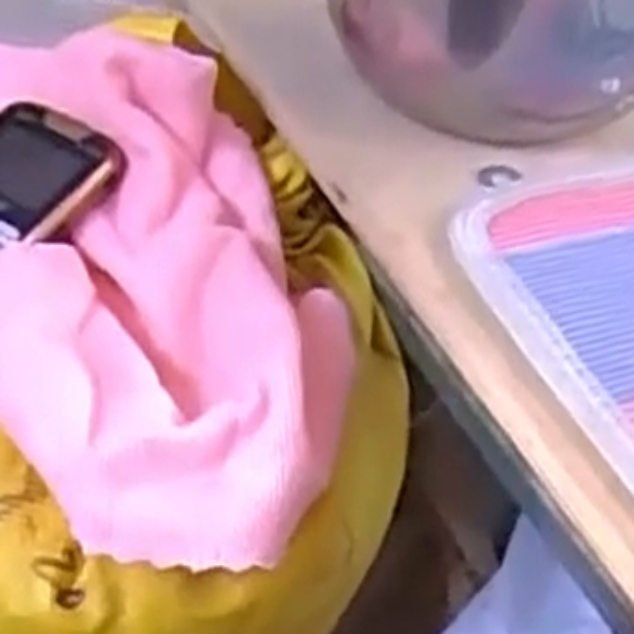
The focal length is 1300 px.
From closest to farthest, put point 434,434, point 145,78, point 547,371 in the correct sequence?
point 547,371, point 145,78, point 434,434

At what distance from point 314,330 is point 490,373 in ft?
0.368

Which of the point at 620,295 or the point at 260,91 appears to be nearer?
the point at 620,295

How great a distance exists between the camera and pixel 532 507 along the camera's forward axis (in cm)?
51.0

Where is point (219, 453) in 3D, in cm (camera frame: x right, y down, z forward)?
(-3.5, 4.9, 47.0)

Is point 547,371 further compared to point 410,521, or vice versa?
point 410,521

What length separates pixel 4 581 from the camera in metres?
0.481

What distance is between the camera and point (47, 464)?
1.566 ft

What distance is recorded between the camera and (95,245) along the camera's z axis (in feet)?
1.822

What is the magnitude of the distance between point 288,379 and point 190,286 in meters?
0.081

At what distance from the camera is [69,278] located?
52.1 centimetres

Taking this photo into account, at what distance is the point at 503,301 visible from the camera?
0.462m

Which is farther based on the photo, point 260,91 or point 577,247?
point 260,91

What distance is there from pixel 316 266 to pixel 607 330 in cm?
18.6

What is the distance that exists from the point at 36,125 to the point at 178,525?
0.195 metres

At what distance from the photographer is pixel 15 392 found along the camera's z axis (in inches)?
19.55

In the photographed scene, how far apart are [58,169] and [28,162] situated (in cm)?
1.4

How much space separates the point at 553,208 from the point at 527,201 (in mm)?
11

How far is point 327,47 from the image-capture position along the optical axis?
0.648 m

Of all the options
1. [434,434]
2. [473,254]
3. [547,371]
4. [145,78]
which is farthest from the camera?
[434,434]

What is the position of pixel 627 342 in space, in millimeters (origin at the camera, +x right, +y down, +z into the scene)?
(109, 8, 449)

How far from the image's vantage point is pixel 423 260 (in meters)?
0.482

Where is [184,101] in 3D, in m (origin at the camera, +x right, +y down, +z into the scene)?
(-0.054, -0.089, 0.558)
